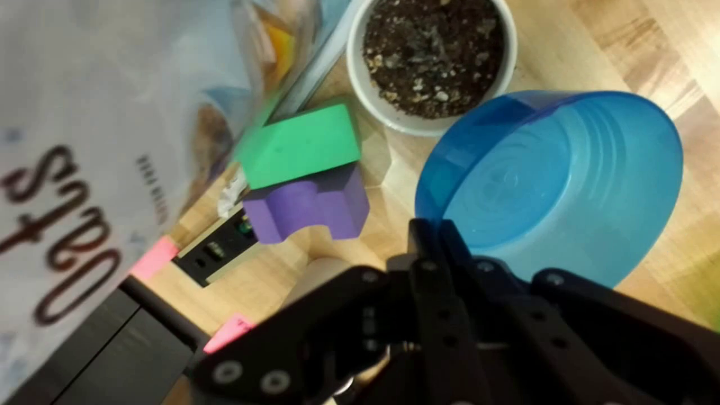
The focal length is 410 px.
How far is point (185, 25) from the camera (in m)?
0.124
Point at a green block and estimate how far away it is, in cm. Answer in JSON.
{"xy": [304, 145], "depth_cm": 25.5}
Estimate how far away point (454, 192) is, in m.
0.156
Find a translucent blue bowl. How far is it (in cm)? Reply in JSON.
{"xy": [522, 179], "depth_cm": 20.4}
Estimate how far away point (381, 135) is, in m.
0.289
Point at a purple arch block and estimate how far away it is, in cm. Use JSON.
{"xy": [306, 205], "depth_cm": 28.4}
